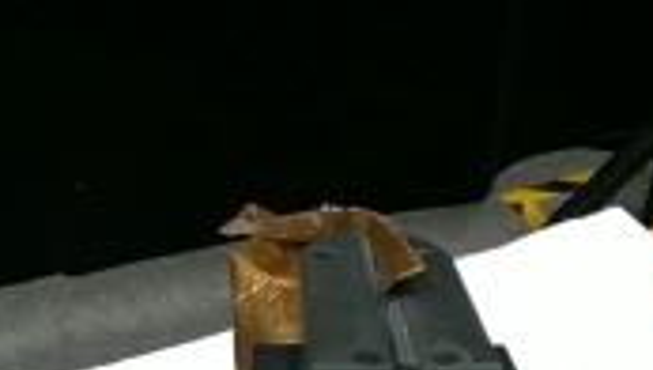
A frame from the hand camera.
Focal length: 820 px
3D dist the spot at (141, 190) to the spot at (519, 58) - 62.4 cm.
the spot at (141, 190) or the spot at (568, 141) nearer camera - The spot at (141, 190).
the spot at (519, 58) distance from lens - 132.5 cm.
the spot at (115, 175) distance from viewpoint - 117.0 cm.
lens-to-spot at (586, 145) distance - 148.4 cm.
camera range to the spot at (111, 330) - 115.9 cm.
